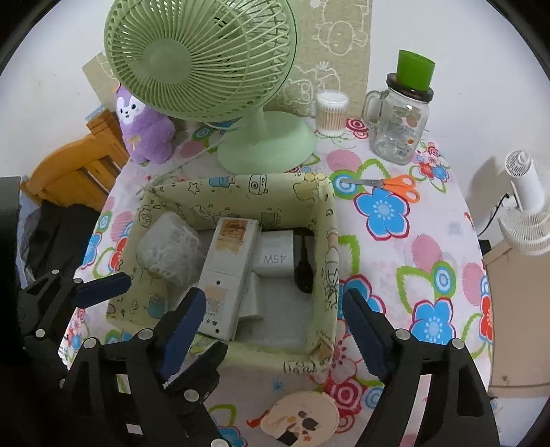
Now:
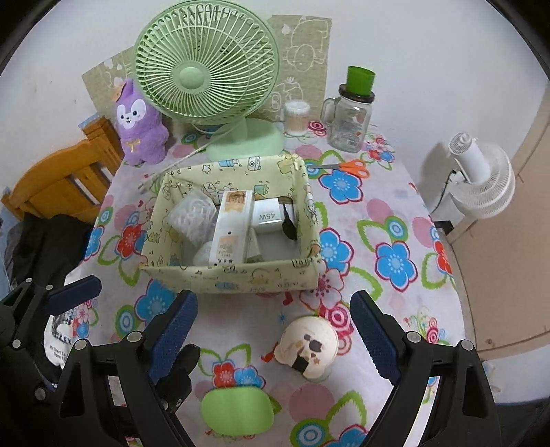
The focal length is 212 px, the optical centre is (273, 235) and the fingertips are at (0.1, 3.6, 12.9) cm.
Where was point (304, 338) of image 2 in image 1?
[298, 414]
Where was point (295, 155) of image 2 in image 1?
[319, 176]
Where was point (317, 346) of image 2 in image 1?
[311, 424]
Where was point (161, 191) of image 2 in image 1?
[138, 215]
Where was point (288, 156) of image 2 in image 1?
[309, 177]
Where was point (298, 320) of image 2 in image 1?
[296, 394]
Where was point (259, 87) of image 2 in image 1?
[265, 77]
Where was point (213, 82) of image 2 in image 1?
[196, 67]
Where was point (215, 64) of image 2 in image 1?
[199, 41]
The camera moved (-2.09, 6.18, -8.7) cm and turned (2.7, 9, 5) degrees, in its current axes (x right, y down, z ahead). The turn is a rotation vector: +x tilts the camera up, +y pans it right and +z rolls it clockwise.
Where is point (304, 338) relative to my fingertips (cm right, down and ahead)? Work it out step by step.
Same point in image 1: (298, 414)
Lens distortion: too large to triangulate
Depth by eye: about 24.0 cm
Right of the camera: about 3.9 cm
Down from the camera: about 12.9 cm
From the fingertips = (right, down, depth) - fingertips = (3.9, 12.9, 24.0) - (0.1, 3.6, 12.9) = (3.8, 9.3, 11.1) cm
Would the fingertips close on that exact spot? no
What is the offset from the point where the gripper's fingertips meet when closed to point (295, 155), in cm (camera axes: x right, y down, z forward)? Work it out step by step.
Same point in image 1: (319, 176)
Lens distortion: too large to triangulate
Depth by eye: about 26.7 cm
Right of the camera: about 2.9 cm
Down from the camera: about -10.6 cm
From the fingertips = (right, down, depth) - fingertips = (2.9, -10.6, 26.7) - (0.1, 3.6, 12.9) = (2.8, -14.2, 13.8) cm
Would the fingertips close on that exact spot? no
